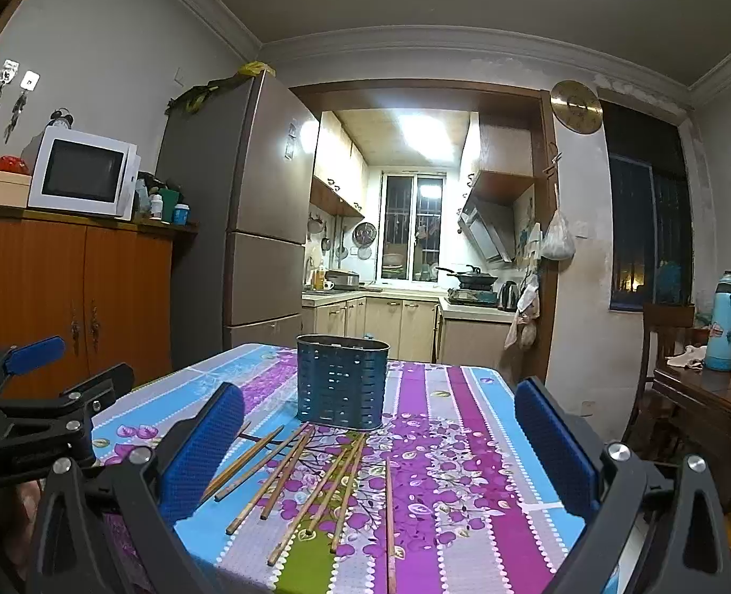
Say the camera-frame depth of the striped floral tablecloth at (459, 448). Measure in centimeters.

45.4

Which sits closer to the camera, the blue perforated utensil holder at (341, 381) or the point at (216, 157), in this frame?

blue perforated utensil holder at (341, 381)

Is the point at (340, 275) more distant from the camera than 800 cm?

No

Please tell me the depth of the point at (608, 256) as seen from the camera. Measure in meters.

1.421

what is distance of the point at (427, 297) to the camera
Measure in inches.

132.0

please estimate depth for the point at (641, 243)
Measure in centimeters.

143.4

